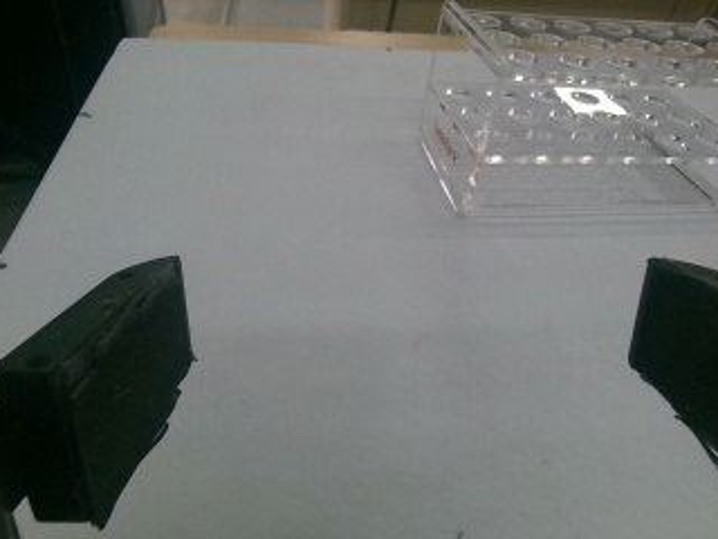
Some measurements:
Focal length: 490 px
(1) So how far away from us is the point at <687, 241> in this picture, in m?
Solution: 0.240 m or so.
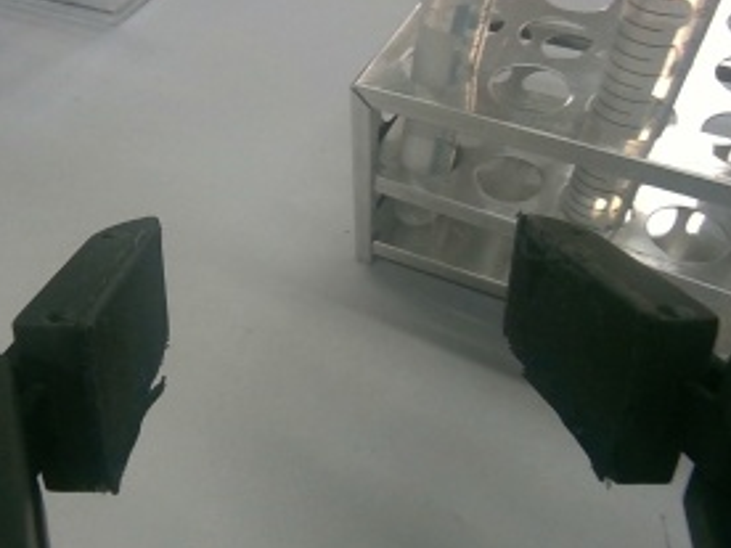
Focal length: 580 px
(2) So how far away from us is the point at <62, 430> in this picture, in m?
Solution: 0.069 m or so.
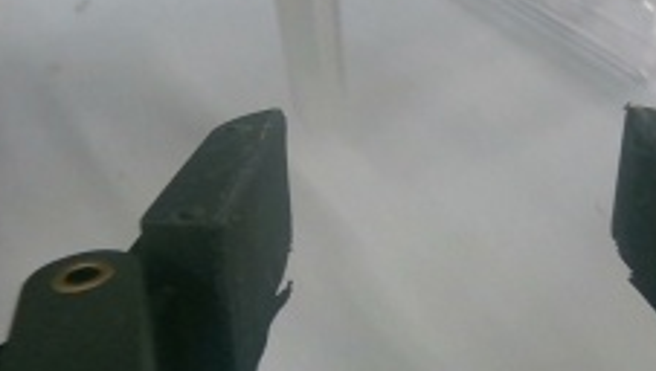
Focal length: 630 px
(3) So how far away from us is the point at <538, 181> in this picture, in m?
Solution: 0.206 m or so.
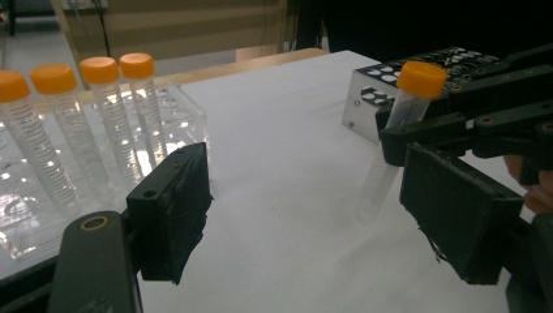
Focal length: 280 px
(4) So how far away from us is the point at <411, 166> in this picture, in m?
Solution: 0.095 m or so.
